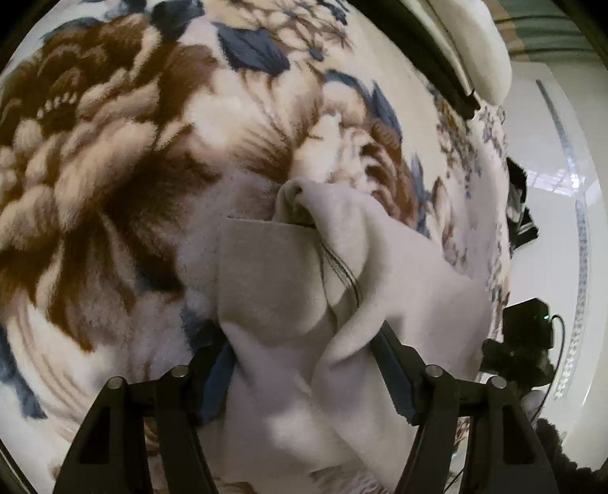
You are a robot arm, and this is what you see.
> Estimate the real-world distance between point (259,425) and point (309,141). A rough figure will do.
14 cm
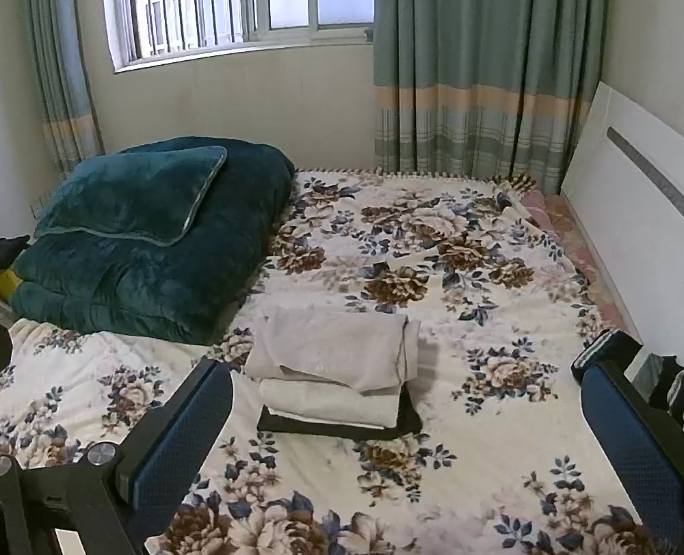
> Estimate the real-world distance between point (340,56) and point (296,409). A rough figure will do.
136 cm
